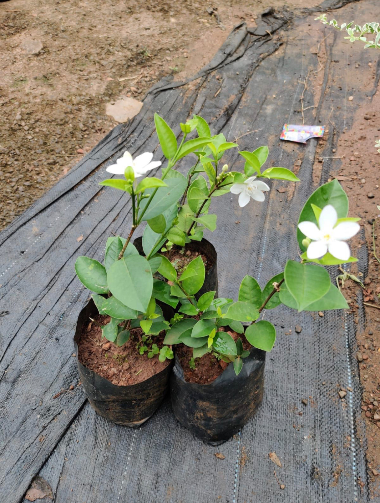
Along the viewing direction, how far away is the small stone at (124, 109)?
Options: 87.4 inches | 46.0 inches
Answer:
46.0 inches
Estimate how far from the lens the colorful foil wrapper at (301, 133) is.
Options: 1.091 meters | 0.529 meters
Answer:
1.091 meters
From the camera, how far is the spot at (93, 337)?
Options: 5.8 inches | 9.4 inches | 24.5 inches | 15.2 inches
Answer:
24.5 inches
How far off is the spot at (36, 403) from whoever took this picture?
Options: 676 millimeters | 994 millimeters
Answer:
676 millimeters
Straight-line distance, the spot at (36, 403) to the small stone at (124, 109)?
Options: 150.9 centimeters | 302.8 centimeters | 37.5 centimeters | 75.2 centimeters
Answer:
75.2 centimeters
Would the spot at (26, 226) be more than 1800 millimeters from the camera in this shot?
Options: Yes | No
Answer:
No
